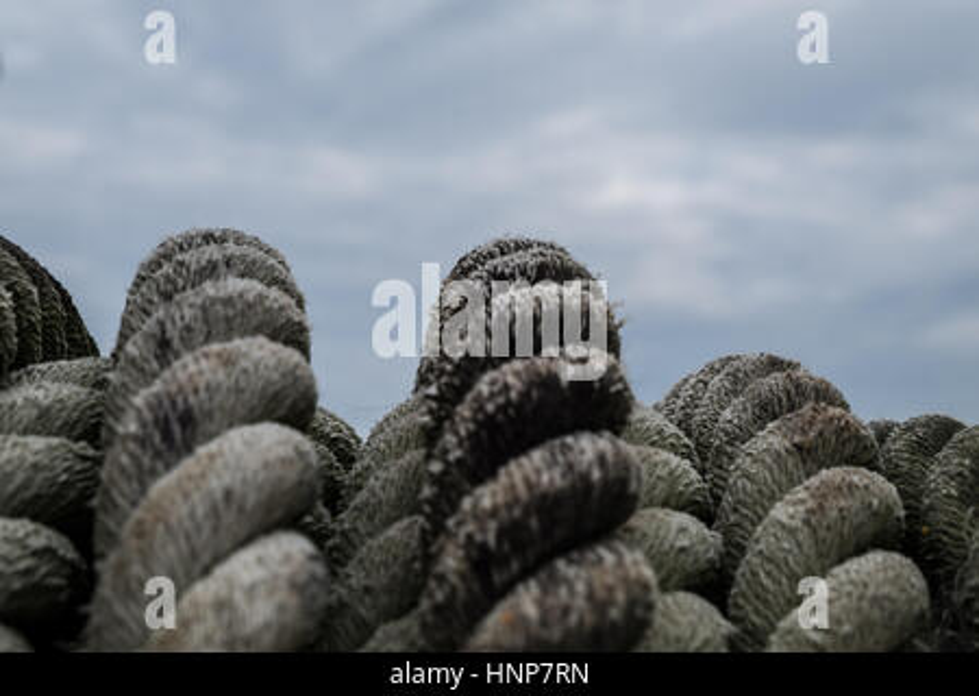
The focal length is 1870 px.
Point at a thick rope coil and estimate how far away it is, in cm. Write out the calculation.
Pixel: (212, 457)
Edge pixels: (207, 649), (216, 231)
Span in the image = √((216 - 207)² + (649 - 231)²) = 418 px
True span ≈ 19.0 cm
Distance = focal length · true span / span in the image = 1870 · 19.0 / 418 = 85.0 cm
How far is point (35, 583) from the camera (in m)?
0.87
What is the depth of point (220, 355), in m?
0.87
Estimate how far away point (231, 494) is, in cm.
82.0
